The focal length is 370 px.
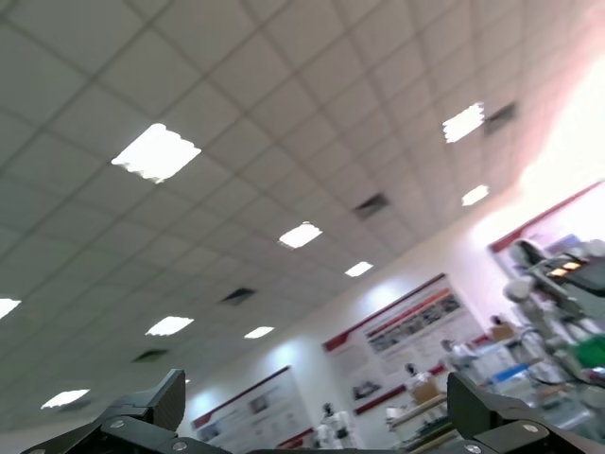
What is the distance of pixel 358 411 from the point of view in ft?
15.090
